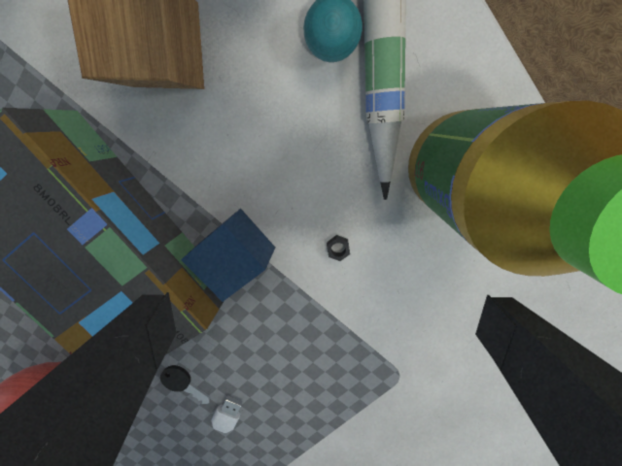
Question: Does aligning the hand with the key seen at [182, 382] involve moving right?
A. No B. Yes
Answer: A

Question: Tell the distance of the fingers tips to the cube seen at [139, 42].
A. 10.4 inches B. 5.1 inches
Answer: B

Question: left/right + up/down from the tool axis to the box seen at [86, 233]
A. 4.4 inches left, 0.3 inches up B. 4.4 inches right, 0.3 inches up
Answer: A

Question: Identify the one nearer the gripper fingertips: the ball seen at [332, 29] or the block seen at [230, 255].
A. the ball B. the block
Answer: B

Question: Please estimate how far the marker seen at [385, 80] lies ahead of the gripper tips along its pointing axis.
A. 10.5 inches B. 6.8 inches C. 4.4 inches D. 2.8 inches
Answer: D

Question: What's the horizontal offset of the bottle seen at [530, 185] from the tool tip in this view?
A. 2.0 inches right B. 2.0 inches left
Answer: A

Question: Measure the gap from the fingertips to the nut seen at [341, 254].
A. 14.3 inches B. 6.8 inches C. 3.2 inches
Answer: C

